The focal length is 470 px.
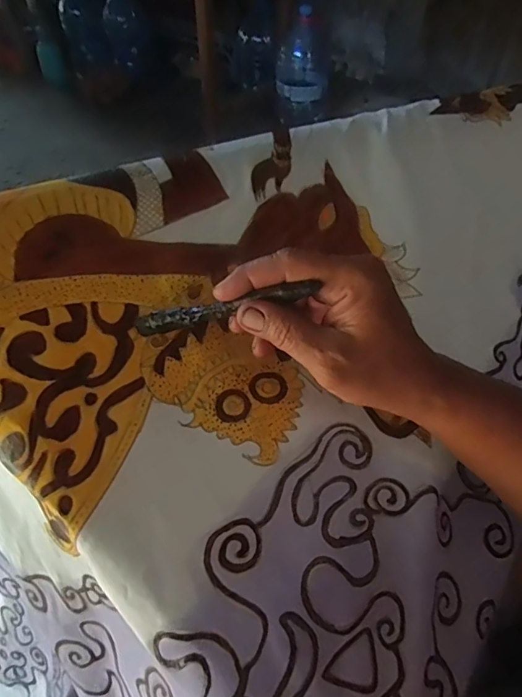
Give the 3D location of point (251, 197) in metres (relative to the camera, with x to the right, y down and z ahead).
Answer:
(-0.008, -0.129, 0.402)

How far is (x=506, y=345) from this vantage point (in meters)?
0.467

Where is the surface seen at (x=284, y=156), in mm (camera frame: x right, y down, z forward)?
(21, -171, 419)

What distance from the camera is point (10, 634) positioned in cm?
69.6

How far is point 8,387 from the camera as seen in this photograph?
1.046 ft

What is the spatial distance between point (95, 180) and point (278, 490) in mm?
281

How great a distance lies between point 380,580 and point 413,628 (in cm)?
3.8

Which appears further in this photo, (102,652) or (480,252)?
(480,252)

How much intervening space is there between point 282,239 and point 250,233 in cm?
2.8

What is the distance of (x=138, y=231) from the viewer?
14.71 inches

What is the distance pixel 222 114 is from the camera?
1875 mm

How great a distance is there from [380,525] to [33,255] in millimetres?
322

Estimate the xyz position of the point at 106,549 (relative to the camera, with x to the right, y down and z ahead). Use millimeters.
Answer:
(-97, 126, 295)

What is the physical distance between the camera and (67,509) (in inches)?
11.88

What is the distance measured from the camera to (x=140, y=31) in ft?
7.651

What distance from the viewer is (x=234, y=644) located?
28.9cm

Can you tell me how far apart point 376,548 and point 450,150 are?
0.381m

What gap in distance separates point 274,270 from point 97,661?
1.274 feet

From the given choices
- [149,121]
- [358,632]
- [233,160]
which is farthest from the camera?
[149,121]

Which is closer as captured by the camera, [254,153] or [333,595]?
[333,595]

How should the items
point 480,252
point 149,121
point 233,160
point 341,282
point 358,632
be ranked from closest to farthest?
point 341,282 → point 358,632 → point 233,160 → point 480,252 → point 149,121

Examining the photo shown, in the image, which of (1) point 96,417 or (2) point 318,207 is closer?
(1) point 96,417

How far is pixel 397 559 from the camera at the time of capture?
0.335m
